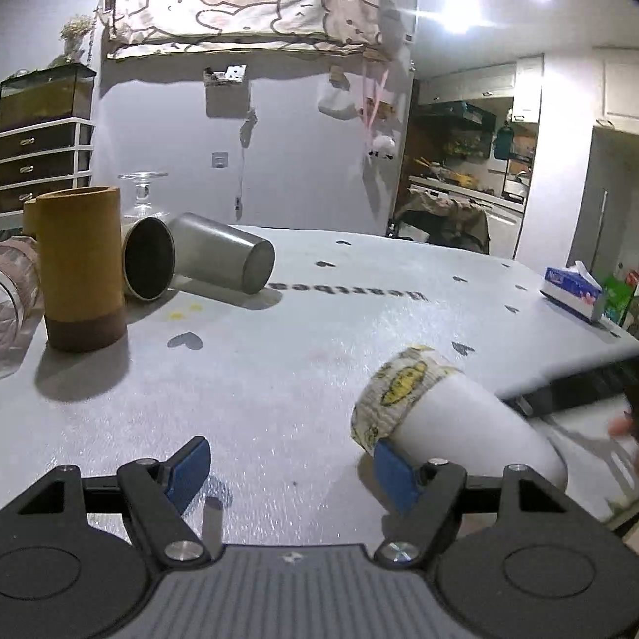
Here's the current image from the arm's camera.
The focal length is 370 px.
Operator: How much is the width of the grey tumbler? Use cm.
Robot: 6.6 cm
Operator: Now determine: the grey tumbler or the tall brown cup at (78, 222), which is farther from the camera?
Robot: the grey tumbler
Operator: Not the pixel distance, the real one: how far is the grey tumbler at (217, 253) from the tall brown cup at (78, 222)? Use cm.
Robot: 16.5 cm
